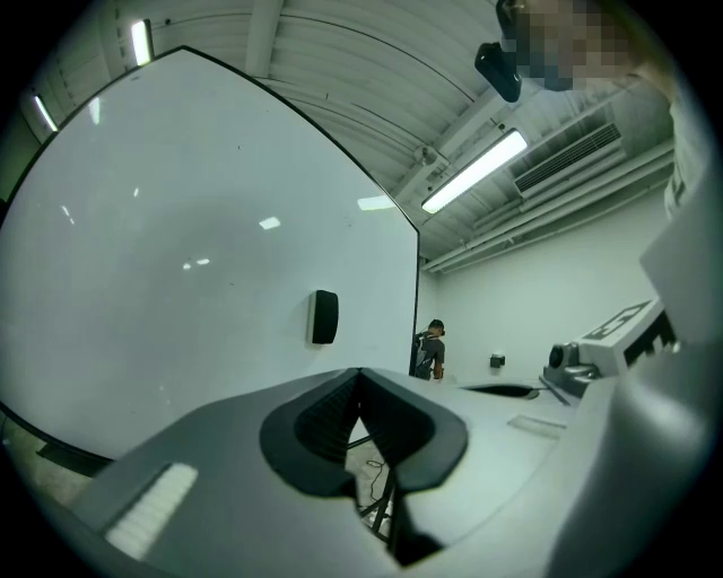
Would you say the spot at pixel column 499, row 270 lies more than 3 feet from where the camera is? True or false?
true

When you look at this picture and think about how far things are from the camera, which would you say is nearer, the spot at pixel column 486, row 203 or the spot at pixel column 454, row 278?
the spot at pixel column 486, row 203

what depth is the spot at pixel column 401, row 155 at
4.4 feet

Find the depth of the spot at pixel column 246, row 364.
0.8 feet

How far does the spot at pixel column 415, row 172 lie from the point of view of this shot?
4.4 feet

How far is the spot at pixel column 449, row 234 from where the picture was taken?
7.3 feet

Now find how far the spot at pixel column 486, row 203 is from the spot at pixel column 415, row 172.
3.2 feet

